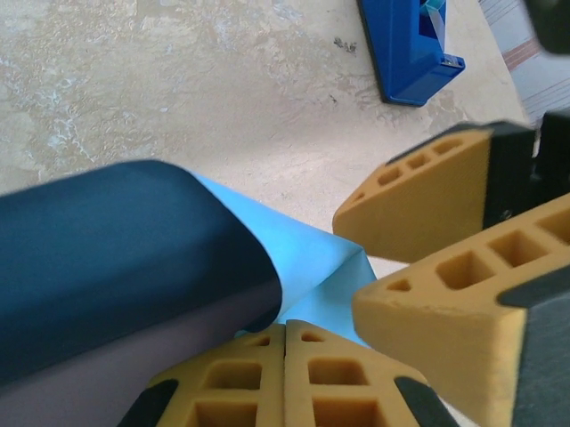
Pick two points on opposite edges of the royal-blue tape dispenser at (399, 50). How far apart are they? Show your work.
True size ≈ 7.1 cm
Edge pixels: (372, 57), (443, 39)
Apparent size = √((443 − 372)² + (57 − 39)²) = 73 px
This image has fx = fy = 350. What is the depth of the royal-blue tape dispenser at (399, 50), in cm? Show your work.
Depth = focal length × true size / apparent size = 350 × 7.1 / 73 = 34.0 cm
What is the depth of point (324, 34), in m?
0.35
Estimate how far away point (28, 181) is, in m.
0.20
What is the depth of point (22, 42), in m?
0.22
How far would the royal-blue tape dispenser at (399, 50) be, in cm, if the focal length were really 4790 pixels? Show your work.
Depth = focal length × true size / apparent size = 4790 × 7.1 / 73 = 465.9 cm
